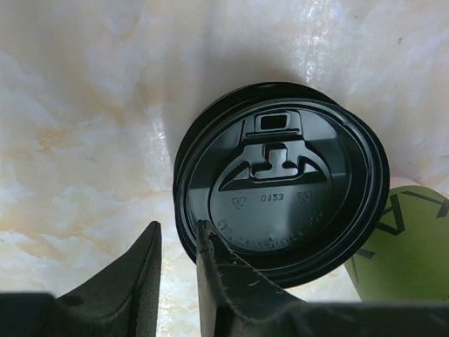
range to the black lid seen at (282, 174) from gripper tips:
5.5cm.
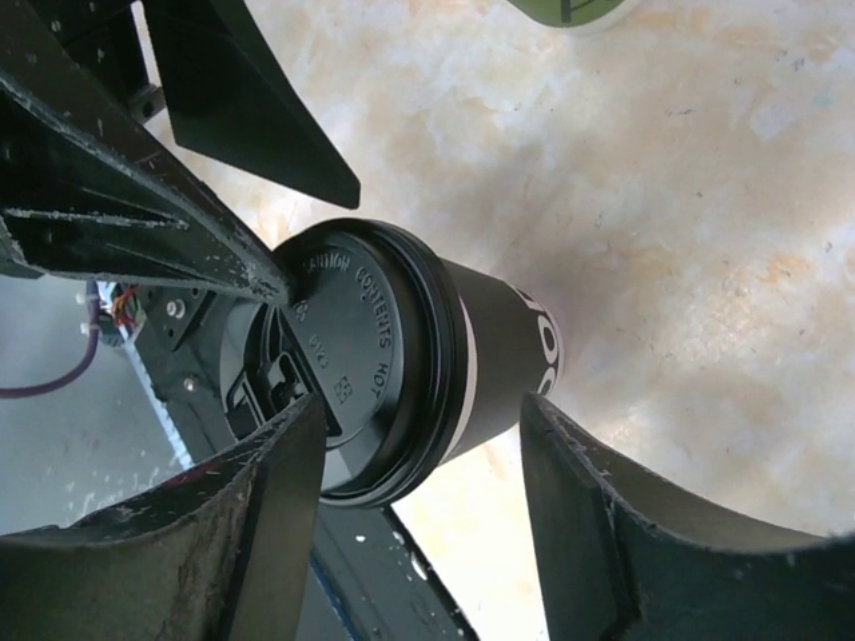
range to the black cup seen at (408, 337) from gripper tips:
1.9cm.
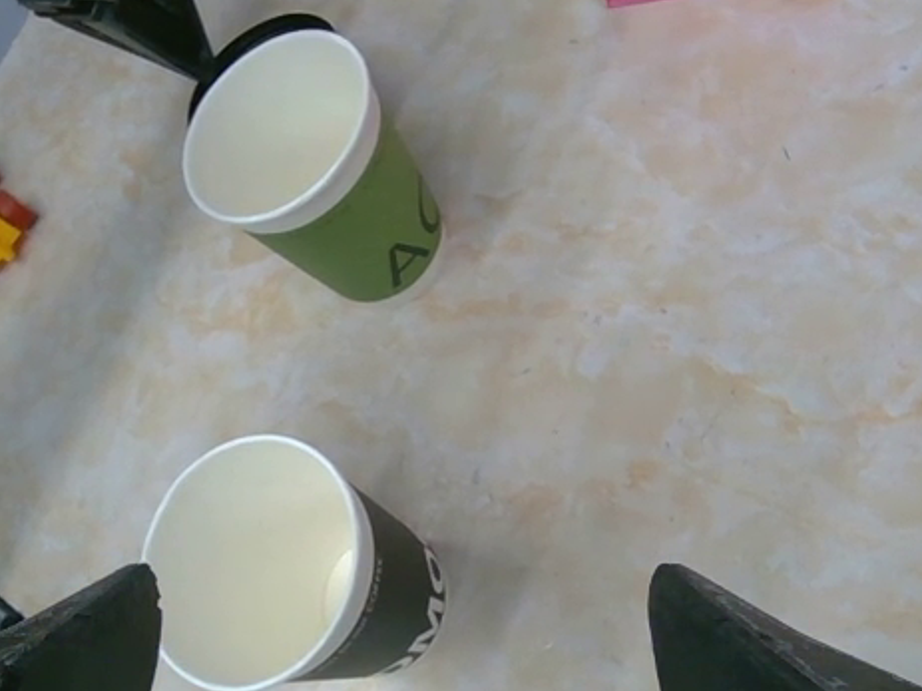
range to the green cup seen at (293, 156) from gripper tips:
29.6cm.
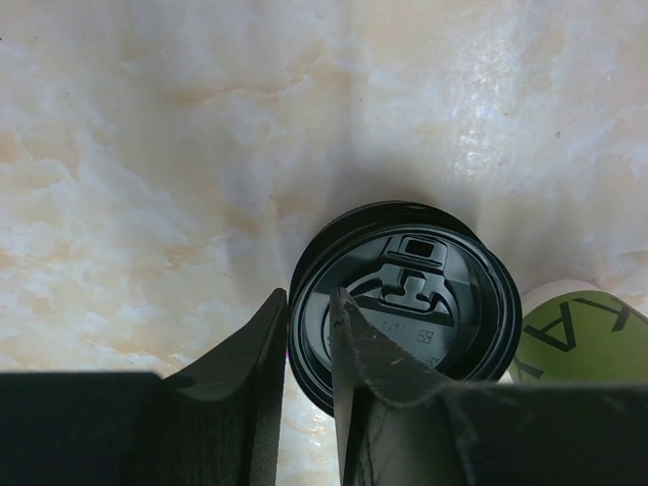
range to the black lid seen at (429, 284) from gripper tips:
5.2cm.
